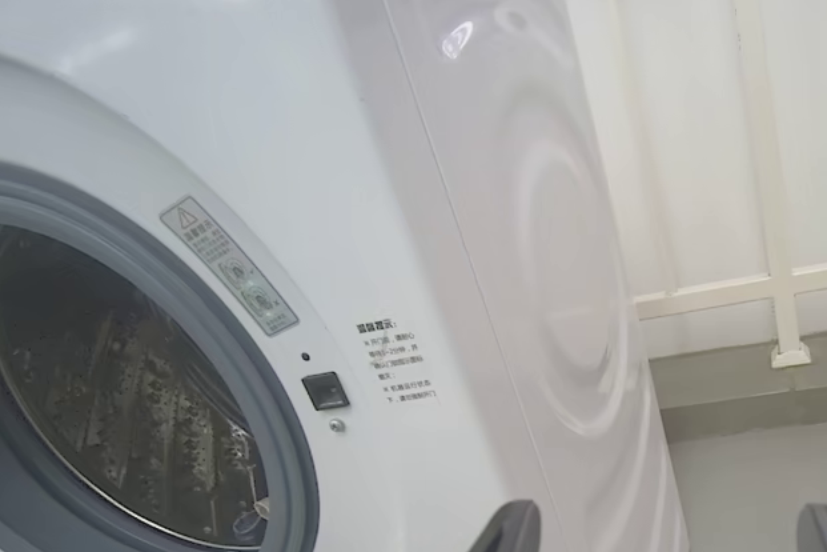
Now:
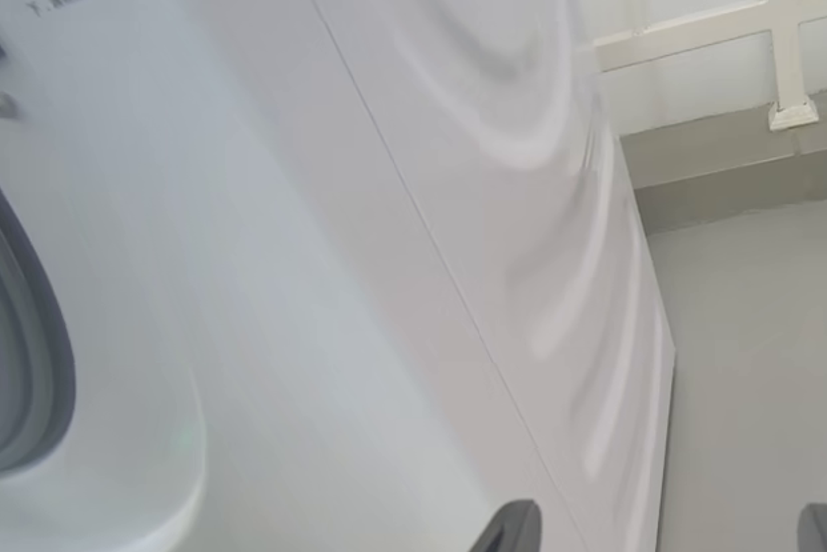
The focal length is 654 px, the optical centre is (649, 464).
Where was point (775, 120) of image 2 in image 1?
[776, 361]
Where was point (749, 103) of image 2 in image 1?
[754, 339]
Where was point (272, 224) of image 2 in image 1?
[477, 498]
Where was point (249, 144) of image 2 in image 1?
[477, 463]
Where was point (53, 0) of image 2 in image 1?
[398, 397]
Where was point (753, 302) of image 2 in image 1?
[757, 505]
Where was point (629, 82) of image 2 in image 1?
[663, 324]
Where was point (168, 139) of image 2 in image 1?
[435, 457]
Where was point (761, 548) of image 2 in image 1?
out of view
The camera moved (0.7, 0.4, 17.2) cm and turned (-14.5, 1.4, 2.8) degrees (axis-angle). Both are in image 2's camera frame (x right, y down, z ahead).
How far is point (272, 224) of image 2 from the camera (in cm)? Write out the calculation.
Match in image 1: (477, 498)
Lens distortion: small
With the camera's turn undone = (477, 498) rotated by (14.5, -1.4, -2.8) degrees = (454, 339)
Shift in x = 454 - 272 = 182 px
Pixels from centre = 454 - 649 = -195 px
Depth = (focal length · move right - pixels from centre · move ahead) / shift = (654 · 0.7 - (-195) · 17.2) / 182 = (457.8 - (-3354)) / 182 = 3811.8 / 182 = 20.9 cm
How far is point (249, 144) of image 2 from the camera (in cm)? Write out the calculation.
Match in image 1: (477, 463)
Lens distortion: small
With the camera's turn undone = (477, 463) rotated by (14.5, -1.4, -2.8) degrees = (450, 303)
Shift in x = 450 - 249 = 201 px
Pixels from centre = 450 - 649 = -199 px
Depth = (focal length · move right - pixels from centre · move ahead) / shift = (654 · 0.7 - (-199) · 17.2) / 201 = (457.8 - (-3422.8)) / 201 = 3880.6 / 201 = 19.3 cm
